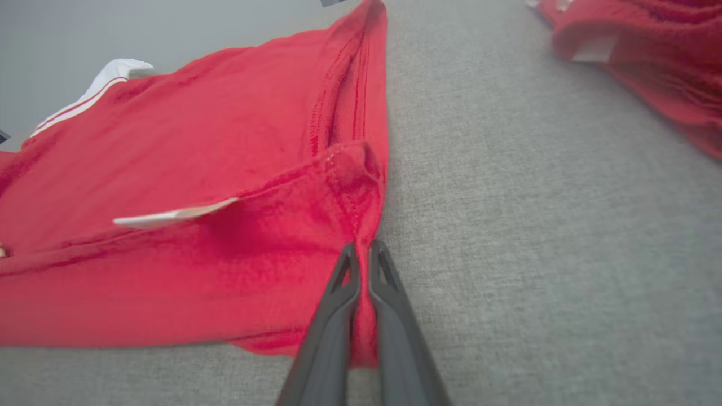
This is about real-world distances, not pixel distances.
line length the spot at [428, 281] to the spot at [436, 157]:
5.9 centimeters
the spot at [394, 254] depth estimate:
11.1 centimeters
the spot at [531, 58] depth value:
14.6 centimeters
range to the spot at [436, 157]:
12.8 centimeters
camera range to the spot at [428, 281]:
10.3 centimeters
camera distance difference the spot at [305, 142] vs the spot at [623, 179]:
4.3 centimeters
